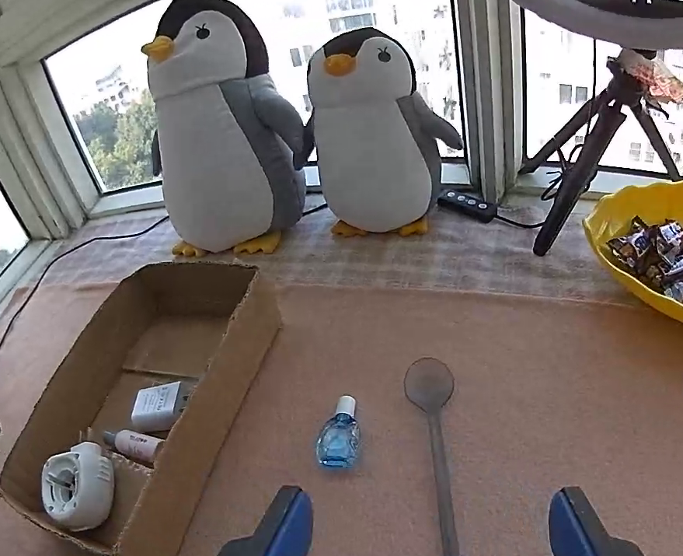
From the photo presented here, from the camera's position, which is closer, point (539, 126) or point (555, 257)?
point (555, 257)

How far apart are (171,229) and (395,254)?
0.35m

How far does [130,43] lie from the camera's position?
583 mm

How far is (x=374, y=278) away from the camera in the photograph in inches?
18.05

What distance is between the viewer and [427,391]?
0.34 meters

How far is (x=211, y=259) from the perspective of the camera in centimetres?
56.1

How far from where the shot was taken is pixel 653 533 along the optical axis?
21.4 cm

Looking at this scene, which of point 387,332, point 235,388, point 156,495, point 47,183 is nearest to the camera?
point 156,495

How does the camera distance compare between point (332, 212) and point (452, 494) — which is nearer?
point (452, 494)

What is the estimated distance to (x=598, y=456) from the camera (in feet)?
0.87

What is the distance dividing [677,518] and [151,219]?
28.99 inches

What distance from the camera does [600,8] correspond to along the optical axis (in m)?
0.28

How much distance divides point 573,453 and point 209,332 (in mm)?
334

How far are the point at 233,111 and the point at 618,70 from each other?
14.24 inches

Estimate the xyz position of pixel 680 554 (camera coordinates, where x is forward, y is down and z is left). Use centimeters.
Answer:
(19.7, 15.9, -19.9)

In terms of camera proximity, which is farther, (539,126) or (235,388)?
(539,126)

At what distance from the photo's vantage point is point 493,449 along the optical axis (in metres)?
0.29

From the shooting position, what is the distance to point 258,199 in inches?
20.31

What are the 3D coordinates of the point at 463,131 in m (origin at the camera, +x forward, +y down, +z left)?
(0.513, -0.169, -0.130)

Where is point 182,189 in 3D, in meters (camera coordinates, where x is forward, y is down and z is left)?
(0.525, -0.106, 0.183)

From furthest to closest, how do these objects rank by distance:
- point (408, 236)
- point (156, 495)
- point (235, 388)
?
point (408, 236), point (235, 388), point (156, 495)

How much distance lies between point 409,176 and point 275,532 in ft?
1.34

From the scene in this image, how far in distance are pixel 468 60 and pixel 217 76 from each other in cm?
24.7
